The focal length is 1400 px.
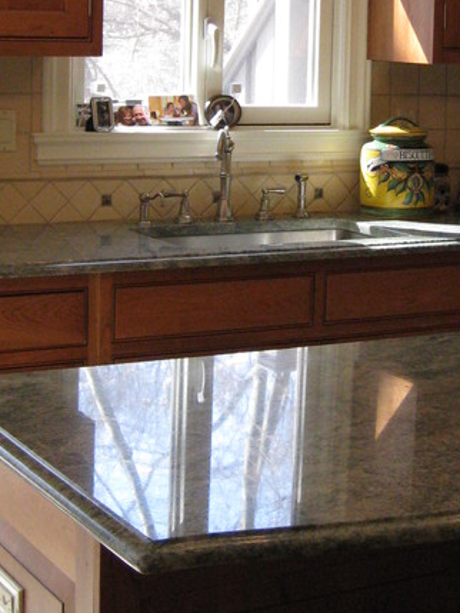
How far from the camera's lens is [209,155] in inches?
169

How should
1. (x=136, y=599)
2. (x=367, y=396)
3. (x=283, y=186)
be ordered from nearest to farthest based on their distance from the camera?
1. (x=136, y=599)
2. (x=367, y=396)
3. (x=283, y=186)

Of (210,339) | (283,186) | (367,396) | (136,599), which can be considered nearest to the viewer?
(136,599)

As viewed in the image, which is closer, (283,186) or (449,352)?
(449,352)

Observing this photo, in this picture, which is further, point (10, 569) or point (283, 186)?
point (283, 186)

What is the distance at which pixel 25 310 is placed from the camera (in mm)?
3451

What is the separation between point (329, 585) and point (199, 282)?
1.81m

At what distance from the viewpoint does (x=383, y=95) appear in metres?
4.58

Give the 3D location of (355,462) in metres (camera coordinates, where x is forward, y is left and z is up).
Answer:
(1.86, -0.16, -0.20)

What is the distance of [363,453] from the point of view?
1.90 meters

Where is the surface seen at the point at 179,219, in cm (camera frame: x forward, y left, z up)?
(423, 15, 26)

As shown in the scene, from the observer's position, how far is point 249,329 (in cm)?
376

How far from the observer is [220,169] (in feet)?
14.0

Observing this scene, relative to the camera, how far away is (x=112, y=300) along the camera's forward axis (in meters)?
3.55

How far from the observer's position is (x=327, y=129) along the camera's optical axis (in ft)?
14.8

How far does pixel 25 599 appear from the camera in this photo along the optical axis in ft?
6.43

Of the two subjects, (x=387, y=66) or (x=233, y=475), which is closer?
(x=233, y=475)

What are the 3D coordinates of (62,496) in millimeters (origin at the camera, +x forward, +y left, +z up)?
(1726, 201, -226)

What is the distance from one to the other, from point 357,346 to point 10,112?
177 centimetres

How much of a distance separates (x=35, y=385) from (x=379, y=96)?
2597 mm

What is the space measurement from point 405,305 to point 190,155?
2.69 feet

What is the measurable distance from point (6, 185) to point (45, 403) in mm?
1991

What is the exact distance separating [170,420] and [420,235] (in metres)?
2.14
